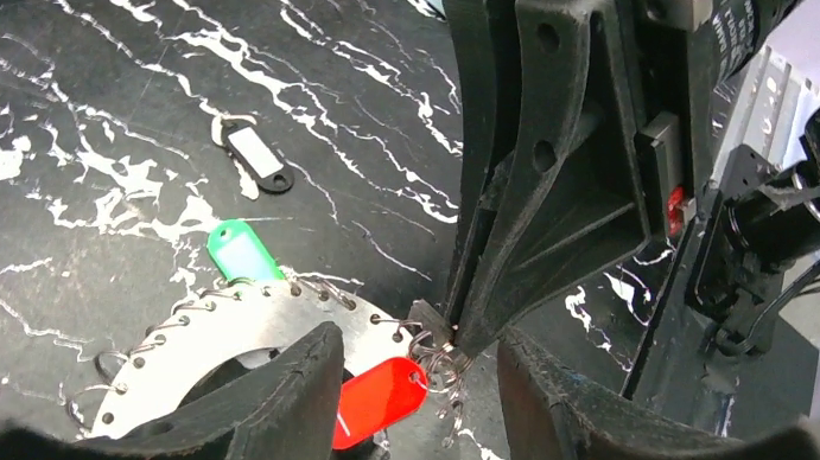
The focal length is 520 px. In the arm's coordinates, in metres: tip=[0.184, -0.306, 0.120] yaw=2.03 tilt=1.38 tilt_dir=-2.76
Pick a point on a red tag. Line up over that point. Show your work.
Red tag: pixel (385, 393)
Where the gripper would land: (368, 381)
Gap right in the image ≈ 0.007 m
Gap up in the image ≈ -0.004 m
Image right, in the arm's axes = (cos(yaw), sin(yaw)) = (cos(2.03), sin(2.03)) = (-0.443, 0.896)
Image up, in the arm's axes = (-sin(yaw), cos(yaw)) = (-0.896, -0.443)
Move = gap right · image right + gap up · image up = 0.007 · (-0.443, 0.896) + (-0.004) · (-0.896, -0.443) = (0.000, 0.008) m
Target = tip + move = (0.184, -0.306) + (0.000, 0.008) = (0.184, -0.298) m
Distance to move = √(0.000² + 0.008²) = 0.008 m
Lined up before moving (within 0.02 m)? 0.008 < 0.02, so yes
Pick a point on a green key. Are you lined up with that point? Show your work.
Green key: pixel (241, 256)
Where the gripper would land: (368, 381)
Gap right in the image ≈ -0.054 m
Gap up in the image ≈ 0.067 m
Image right, in the arm's axes = (cos(yaw), sin(yaw)) = (cos(2.03), sin(2.03)) = (-0.443, 0.896)
Image up, in the arm's axes = (-sin(yaw), cos(yaw)) = (-0.896, -0.443)
Move = gap right · image right + gap up · image up = -0.054 · (-0.443, 0.896) + 0.067 · (-0.896, -0.443) = (-0.036, -0.078) m
Target = tip + move = (0.184, -0.306) + (-0.036, -0.078) = (0.148, -0.384) m
Distance to move = √((-0.036)² + (-0.078)²) = 0.086 m
Lined up (within 0.02 m)? 0.086 ≥ 0.02, so no
